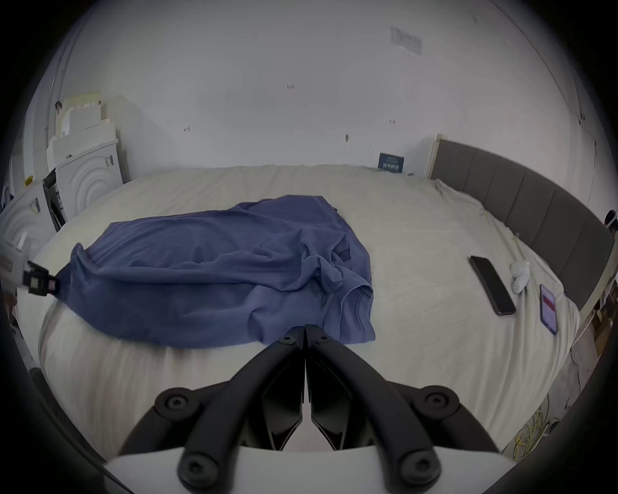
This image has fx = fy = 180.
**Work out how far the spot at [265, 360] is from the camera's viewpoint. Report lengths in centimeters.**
6.7 centimeters.

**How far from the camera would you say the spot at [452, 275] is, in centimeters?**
27.5 centimeters.

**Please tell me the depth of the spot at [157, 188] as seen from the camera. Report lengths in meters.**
0.574 meters.

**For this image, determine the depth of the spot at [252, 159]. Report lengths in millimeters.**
974 millimeters.

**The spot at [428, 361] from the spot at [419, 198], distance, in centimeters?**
59.3 centimeters.

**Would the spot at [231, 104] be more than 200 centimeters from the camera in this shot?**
No.

